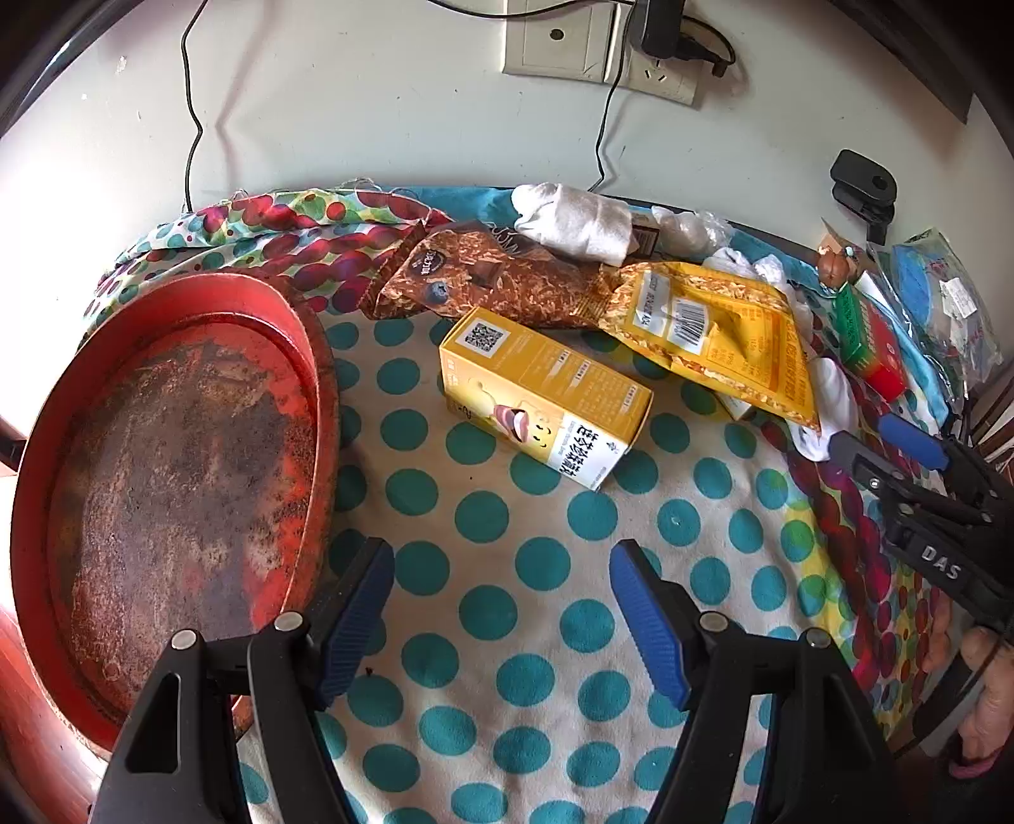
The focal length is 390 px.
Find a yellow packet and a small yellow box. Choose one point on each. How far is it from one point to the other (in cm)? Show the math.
Yellow packet: at (720, 330), depth: about 15.3 cm
Small yellow box: at (519, 385), depth: about 14.4 cm
Offset in the image plane: about 9.8 cm
Depth offset = 15.3 - 14.4 = 0.9 cm
Straight-line distance = sqrt(offset in the image plane^2 + depth offset^2) = sqrt(9.8^2 + 0.9^2) = 9.8 cm
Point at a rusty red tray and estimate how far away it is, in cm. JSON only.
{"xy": [174, 496], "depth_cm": 16.3}
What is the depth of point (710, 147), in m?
0.256
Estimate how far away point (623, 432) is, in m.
0.137
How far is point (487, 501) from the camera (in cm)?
17.4
